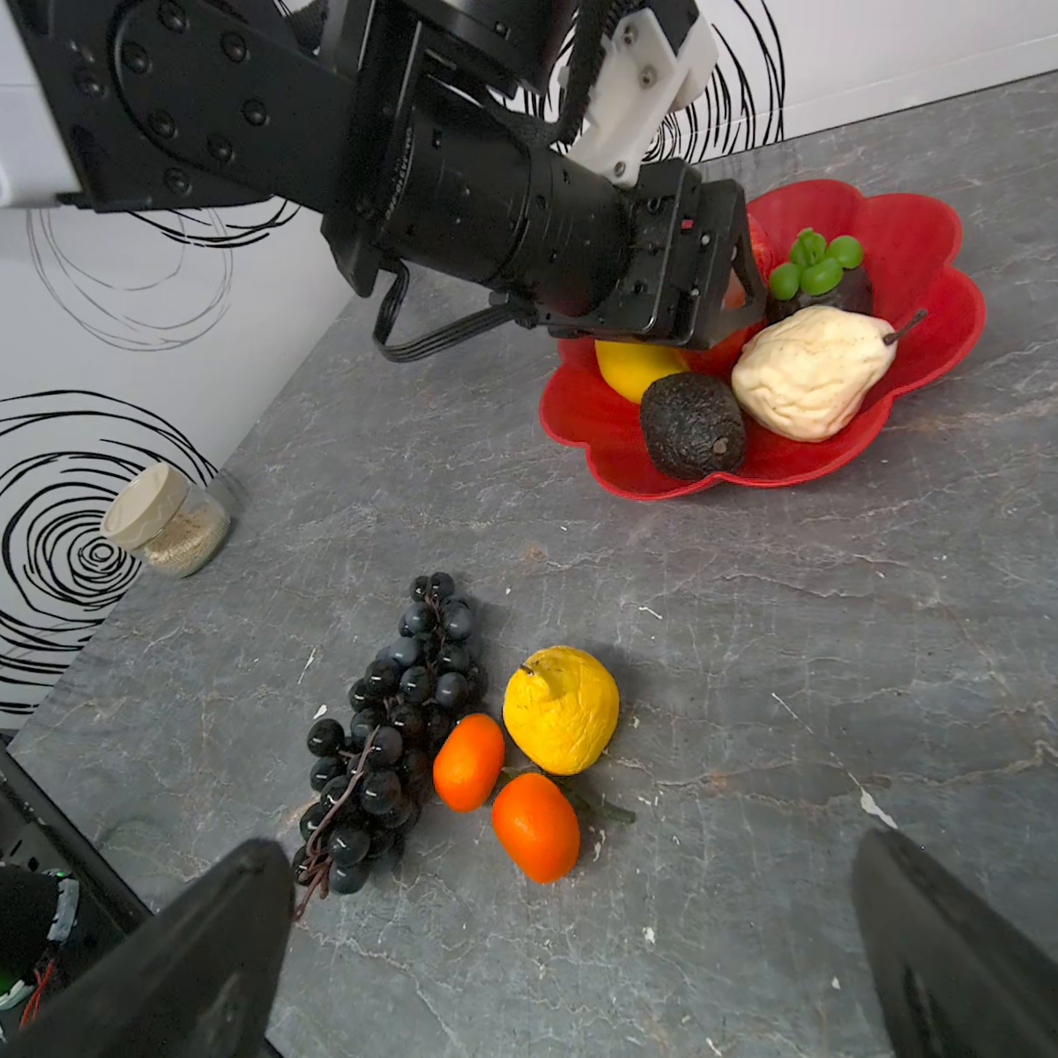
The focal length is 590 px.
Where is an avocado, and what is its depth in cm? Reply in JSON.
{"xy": [692, 416], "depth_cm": 31.3}
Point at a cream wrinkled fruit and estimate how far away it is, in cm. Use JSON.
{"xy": [810, 365], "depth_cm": 29.1}
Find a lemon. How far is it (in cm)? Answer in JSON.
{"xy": [563, 692], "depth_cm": 27.0}
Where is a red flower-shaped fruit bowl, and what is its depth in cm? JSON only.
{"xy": [904, 229], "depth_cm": 35.0}
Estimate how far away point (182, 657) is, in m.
0.502
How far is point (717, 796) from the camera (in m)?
0.262
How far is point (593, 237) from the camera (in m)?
0.245
